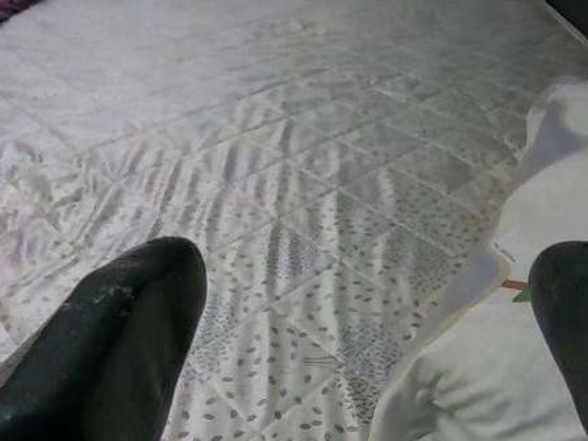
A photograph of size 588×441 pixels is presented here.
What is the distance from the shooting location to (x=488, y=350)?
33.8cm

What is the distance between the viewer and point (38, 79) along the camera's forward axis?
3.012 ft

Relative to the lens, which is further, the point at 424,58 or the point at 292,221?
the point at 424,58

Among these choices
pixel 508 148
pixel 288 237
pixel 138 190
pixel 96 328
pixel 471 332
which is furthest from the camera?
pixel 508 148

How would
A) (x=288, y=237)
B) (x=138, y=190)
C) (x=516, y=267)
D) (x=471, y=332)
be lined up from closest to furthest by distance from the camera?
(x=471, y=332) → (x=516, y=267) → (x=288, y=237) → (x=138, y=190)

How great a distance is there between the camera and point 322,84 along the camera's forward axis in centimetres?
92.2

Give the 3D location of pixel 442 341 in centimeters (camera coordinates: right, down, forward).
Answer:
(10.1, 8.2, 35.4)

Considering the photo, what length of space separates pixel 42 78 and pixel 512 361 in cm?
87.5

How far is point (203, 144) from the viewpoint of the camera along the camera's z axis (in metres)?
0.76

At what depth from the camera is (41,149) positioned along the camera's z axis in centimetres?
75.1

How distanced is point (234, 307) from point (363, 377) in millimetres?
145

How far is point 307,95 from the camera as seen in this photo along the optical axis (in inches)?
35.00

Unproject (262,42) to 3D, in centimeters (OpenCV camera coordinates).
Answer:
(-6.1, -34.8, 106.3)

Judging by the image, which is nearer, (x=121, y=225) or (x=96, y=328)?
(x=96, y=328)

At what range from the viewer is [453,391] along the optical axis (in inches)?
13.64

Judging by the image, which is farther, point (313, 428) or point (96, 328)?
point (313, 428)

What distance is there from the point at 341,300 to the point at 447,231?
17.6 centimetres

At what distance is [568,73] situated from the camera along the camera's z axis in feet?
3.22

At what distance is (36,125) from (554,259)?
835mm

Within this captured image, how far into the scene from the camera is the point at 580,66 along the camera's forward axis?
1.00 meters

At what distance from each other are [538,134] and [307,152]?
0.31 meters

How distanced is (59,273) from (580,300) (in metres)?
0.56

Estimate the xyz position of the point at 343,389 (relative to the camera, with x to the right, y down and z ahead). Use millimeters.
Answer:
(43, 145, 452)
